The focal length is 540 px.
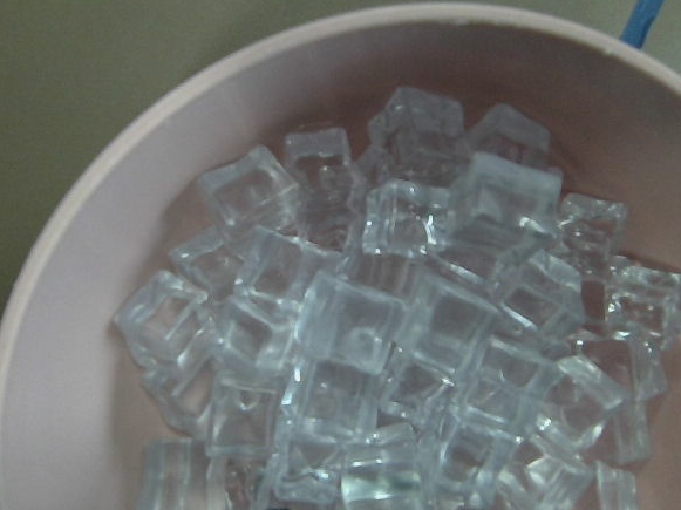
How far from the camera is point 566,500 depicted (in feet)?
0.562

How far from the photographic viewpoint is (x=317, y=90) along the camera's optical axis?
0.454 feet

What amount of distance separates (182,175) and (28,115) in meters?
0.094

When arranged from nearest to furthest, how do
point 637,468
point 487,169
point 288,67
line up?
point 288,67
point 487,169
point 637,468

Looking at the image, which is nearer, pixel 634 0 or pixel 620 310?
pixel 620 310

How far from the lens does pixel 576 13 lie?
0.694 ft

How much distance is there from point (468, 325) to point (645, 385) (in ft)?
0.215

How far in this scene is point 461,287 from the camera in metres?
0.160

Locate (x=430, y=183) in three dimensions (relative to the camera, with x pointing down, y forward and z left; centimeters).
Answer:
(-2.0, 15.2, -2.5)

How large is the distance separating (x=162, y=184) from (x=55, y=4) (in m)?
0.106

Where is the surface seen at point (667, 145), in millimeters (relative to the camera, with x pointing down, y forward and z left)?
(-27, 135, -81)

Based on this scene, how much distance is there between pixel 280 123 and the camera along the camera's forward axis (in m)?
0.154

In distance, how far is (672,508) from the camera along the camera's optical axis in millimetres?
175

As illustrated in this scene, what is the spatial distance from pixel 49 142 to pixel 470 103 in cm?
15.2

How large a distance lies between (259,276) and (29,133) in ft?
0.363

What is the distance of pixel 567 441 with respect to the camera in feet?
0.561

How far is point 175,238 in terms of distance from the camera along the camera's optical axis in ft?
0.534

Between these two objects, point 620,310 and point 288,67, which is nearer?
point 288,67

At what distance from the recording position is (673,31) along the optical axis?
0.710 ft

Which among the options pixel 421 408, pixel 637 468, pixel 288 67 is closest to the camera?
pixel 288 67

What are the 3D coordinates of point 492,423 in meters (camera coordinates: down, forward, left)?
(0.051, 0.165, -0.046)

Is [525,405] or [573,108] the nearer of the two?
[573,108]

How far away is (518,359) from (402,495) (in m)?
0.052
